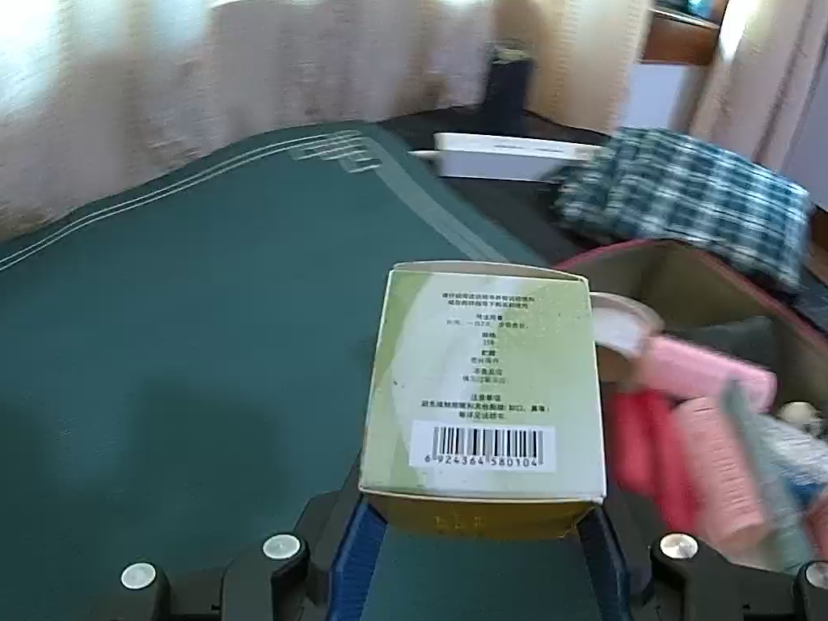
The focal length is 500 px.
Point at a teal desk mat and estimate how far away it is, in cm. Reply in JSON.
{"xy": [110, 369], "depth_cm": 23.8}
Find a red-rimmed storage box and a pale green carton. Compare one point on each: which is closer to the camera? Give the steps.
Red-rimmed storage box: at (684, 259), depth ≈ 31.5 cm
Pale green carton: at (483, 385), depth ≈ 9.3 cm
Compare the depths: 9.3 < 31.5
Closer to the camera: pale green carton
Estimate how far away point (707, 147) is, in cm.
41.8
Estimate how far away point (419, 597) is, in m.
0.184
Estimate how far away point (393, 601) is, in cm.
18.1
